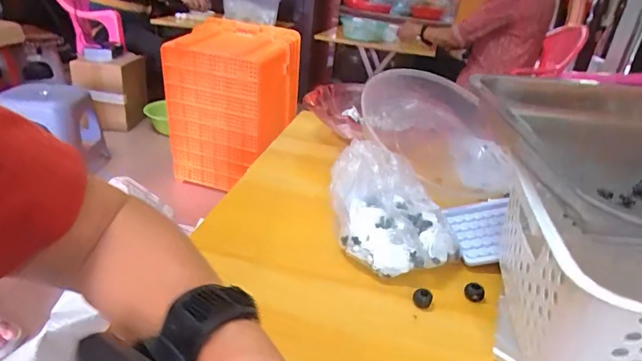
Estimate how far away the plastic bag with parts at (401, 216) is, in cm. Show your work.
Endpoints: (352, 140), (440, 265)
Actual span ≈ 17.0 cm
Span in pixels = √((440 - 352)² + (265 - 140)²) = 153 px
Focal length ≈ 430 px
Depth = focal length · actual span / span in pixels = 430 · 17.0 / 153 = 47.8 cm
